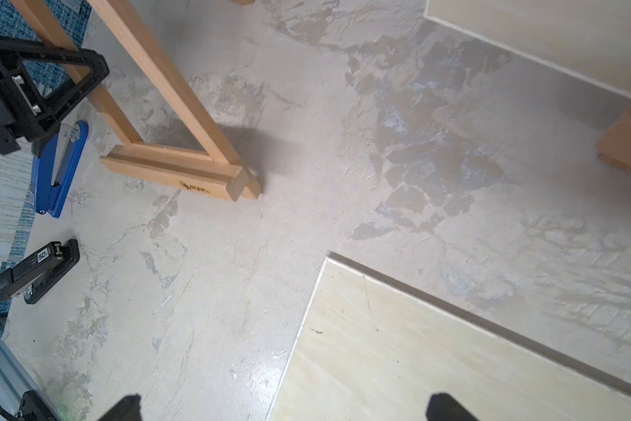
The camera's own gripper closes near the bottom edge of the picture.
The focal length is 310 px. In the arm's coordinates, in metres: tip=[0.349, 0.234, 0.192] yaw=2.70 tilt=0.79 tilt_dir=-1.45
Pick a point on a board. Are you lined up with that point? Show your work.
Board: pixel (383, 349)
Where the gripper would land if lowered straight down: (388, 346)
Offset right in the image ≈ -0.004 m
Offset up in the image ≈ -0.003 m
Image right, in the arm's axes = (cos(yaw), sin(yaw)) = (cos(2.70), sin(2.70)) = (-0.904, 0.427)
Image up, in the arm's axes = (-sin(yaw), cos(yaw)) = (-0.427, -0.904)
Move = offset right × image right + offset up × image up = -0.004 × (-0.904, 0.427) + (-0.003) × (-0.427, -0.904) = (0.005, 0.001) m
New position = tip + move = (0.349, 0.234) + (0.005, 0.001) = (0.354, 0.235) m
Length of the move = √(0.005² + 0.001²) = 0.005 m
Lined up (within 0.02 m)? 0.005 < 0.02, so yes
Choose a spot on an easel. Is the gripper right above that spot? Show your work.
Easel: pixel (211, 173)
Where the gripper would land if lowered straight down: (388, 346)
Offset right in the image ≈ -0.135 m
Offset up in the image ≈ 0.135 m
Image right, in the arm's axes = (cos(yaw), sin(yaw)) = (cos(2.70), sin(2.70)) = (-0.904, 0.427)
Image up, in the arm's axes = (-sin(yaw), cos(yaw)) = (-0.427, -0.904)
Move = offset right × image right + offset up × image up = -0.135 × (-0.904, 0.427) + 0.135 × (-0.427, -0.904) = (0.064, -0.180) m
New position = tip + move = (0.349, 0.234) + (0.064, -0.180) = (0.413, 0.054) m
Length of the move = √(0.064² + (-0.180)²) = 0.191 m
Lined up (within 0.02 m)? 0.191 ≥ 0.02, so no
